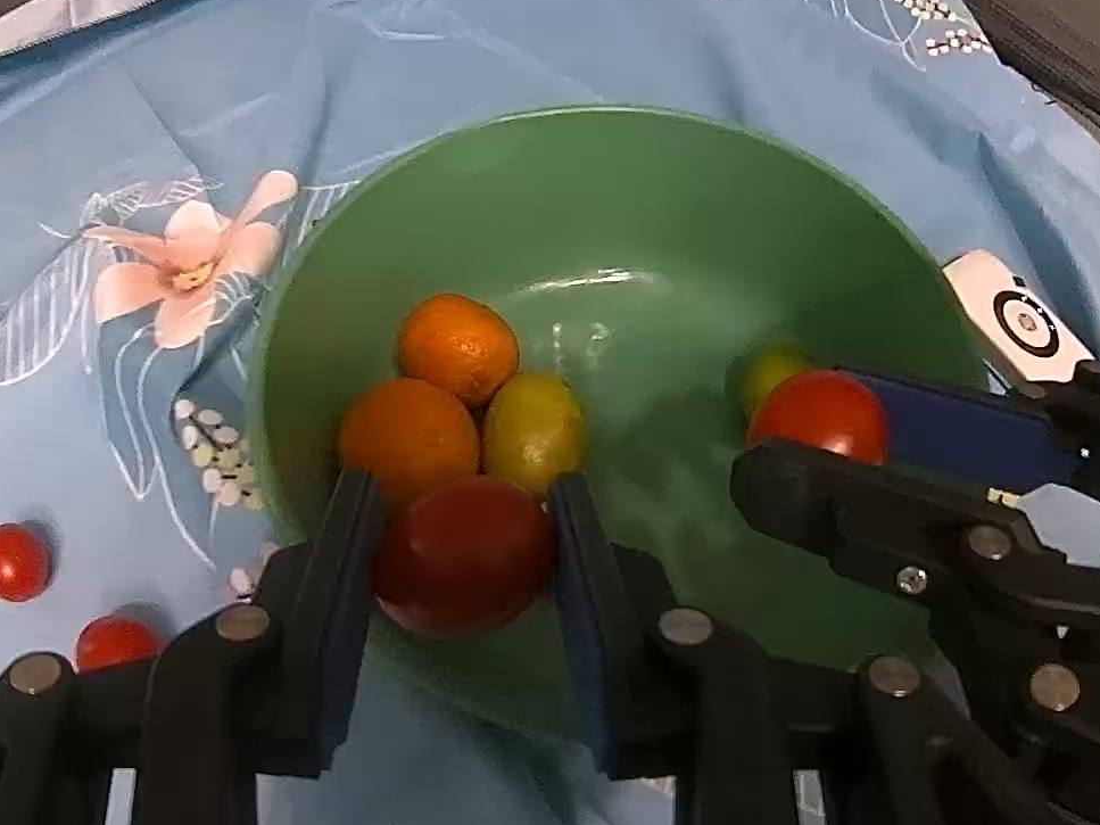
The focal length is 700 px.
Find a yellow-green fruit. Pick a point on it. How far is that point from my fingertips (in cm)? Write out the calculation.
Where the fingertips would meet: pixel (472, 498), depth ≈ 13.1 cm
Yellow-green fruit: pixel (535, 428), depth ≈ 21.0 cm
Ahead = object depth - fingertip depth = 21.0 - 13.1 = 7.9 cm
Right of the fingertips ≈ 1.9 cm
Down from the fingertips ≈ -0.1 cm
Straight-line distance = √(ahead² + right² + down²) = √(7.9² + 1.9² + (-0.1)²) = 8.1 cm
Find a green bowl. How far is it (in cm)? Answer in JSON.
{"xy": [700, 212], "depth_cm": 25.2}
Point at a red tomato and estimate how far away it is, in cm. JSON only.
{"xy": [466, 570], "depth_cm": 9.9}
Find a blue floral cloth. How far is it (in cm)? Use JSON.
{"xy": [17, 143], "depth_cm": 38.3}
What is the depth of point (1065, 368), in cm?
23.0
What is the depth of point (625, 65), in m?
0.40
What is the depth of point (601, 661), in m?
0.07
